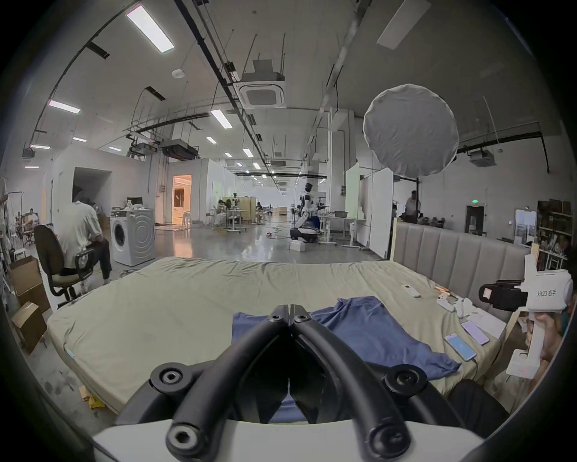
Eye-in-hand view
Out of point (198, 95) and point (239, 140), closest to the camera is point (198, 95).
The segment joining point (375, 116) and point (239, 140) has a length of 7.24m.
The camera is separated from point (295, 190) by 7.54m.
